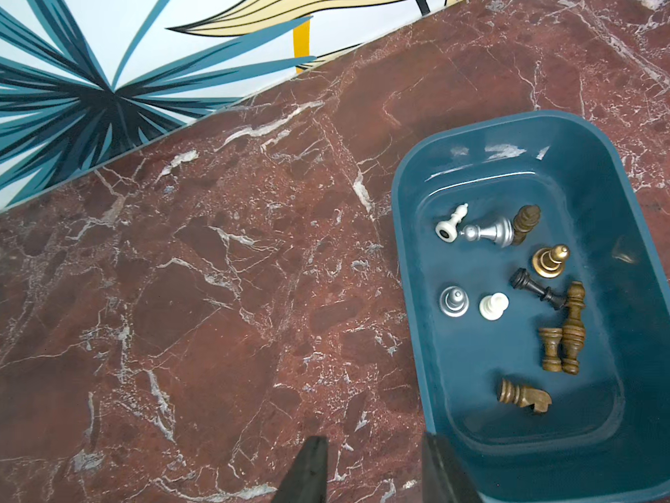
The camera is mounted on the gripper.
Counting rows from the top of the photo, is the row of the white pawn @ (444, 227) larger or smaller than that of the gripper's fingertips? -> smaller
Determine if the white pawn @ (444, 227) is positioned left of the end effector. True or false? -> false
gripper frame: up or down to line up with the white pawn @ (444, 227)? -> down
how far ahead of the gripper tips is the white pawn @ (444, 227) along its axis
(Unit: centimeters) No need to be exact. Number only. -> 21
